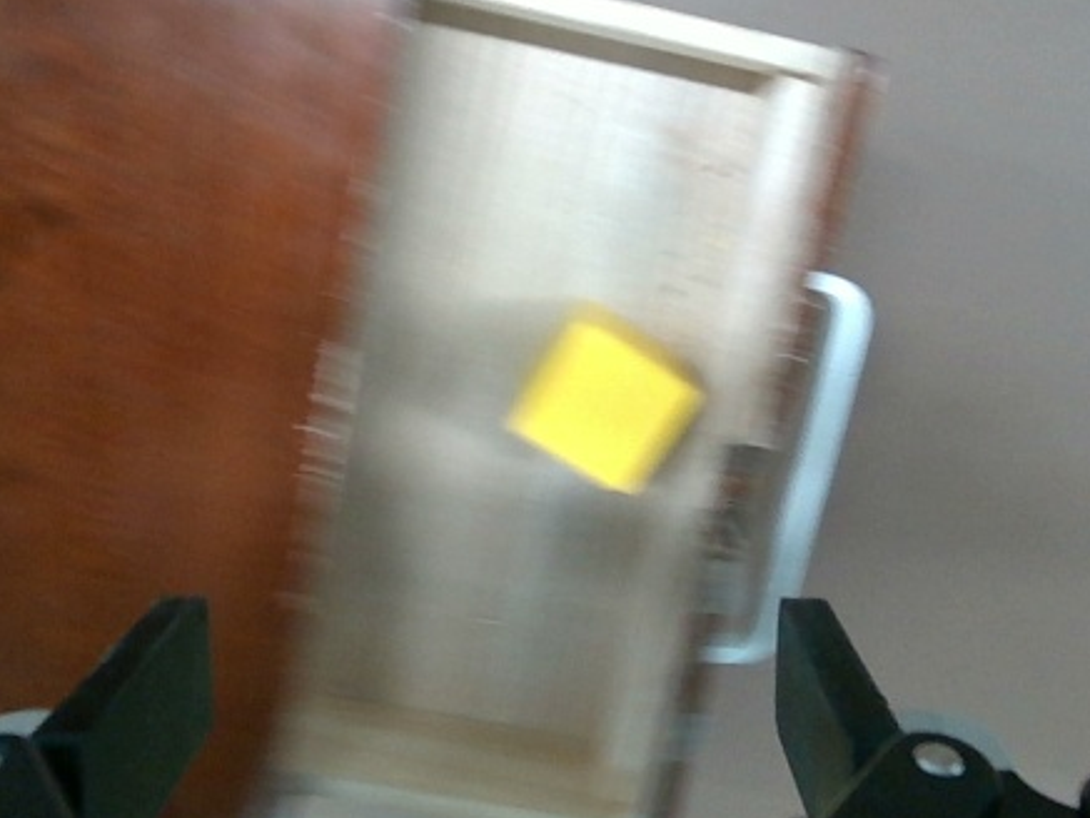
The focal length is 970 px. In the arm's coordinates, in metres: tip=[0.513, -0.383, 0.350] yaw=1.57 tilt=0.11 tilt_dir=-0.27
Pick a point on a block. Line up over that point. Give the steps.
Block: pixel (607, 402)
Spot straight below the gripper: (548, 304)
Gap right in the image ≈ 0.023 m
Gap up in the image ≈ -0.026 m
Image right, in the arm's axes = (cos(yaw), sin(yaw)) = (cos(1.57), sin(1.57)) = (0.001, 1.000)
Image up, in the arm's axes = (-sin(yaw), cos(yaw)) = (-1.000, 0.001)
Move = gap right · image right + gap up · image up = 0.023 · (0.001, 1.000) + (-0.026) · (-1.000, 0.001) = (0.026, 0.023) m
Goal = tip + move = (0.513, -0.383) + (0.026, 0.023) = (0.539, -0.360) m
Distance to move = √(0.026² + 0.023²) = 0.035 m
Lined up before moving (within 0.02 m)? 0.035 ≥ 0.02, so no
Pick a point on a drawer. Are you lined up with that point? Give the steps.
Drawer: pixel (549, 155)
Spot straight below the gripper: (548, 304)
Gap right in the image ≈ 0.002 m
Gap up in the image ≈ 0.061 m
Image right, in the arm's axes = (cos(yaw), sin(yaw)) = (cos(1.57), sin(1.57)) = (0.001, 1.000)
Image up, in the arm's axes = (-sin(yaw), cos(yaw)) = (-1.000, 0.001)
Move = gap right · image right + gap up · image up = 0.002 · (0.001, 1.000) + 0.061 · (-1.000, 0.001) = (-0.061, 0.002) m
Goal = tip + move = (0.513, -0.383) + (-0.061, 0.002) = (0.452, -0.381) m
Distance to move = √((-0.061)² + 0.002²) = 0.061 m
Lined up (within 0.02 m)? 0.061 ≥ 0.02, so no
